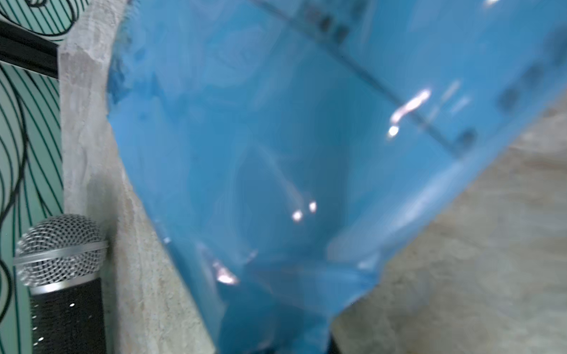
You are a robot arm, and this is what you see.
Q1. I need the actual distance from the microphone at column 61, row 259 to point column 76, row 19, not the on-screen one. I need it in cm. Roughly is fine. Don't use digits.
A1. twenty-seven centimetres

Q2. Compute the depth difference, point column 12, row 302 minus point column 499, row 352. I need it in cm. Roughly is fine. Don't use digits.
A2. thirteen centimetres

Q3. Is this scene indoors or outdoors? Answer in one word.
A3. Indoors

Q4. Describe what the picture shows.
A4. A shiny blue plastic packet fills much of the close-up view above a mottled greyish surface, with a silver-headed microphone at the lower left beside a green patterned area.

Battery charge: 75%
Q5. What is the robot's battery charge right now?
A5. The battery charge is 75%.

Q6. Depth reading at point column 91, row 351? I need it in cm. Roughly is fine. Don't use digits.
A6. sixteen centimetres

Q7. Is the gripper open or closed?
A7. The gripper's jaws can't be seen clearly enough to tell whether it is open or closed.

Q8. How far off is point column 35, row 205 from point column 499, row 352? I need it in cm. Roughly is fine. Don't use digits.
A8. forty centimetres

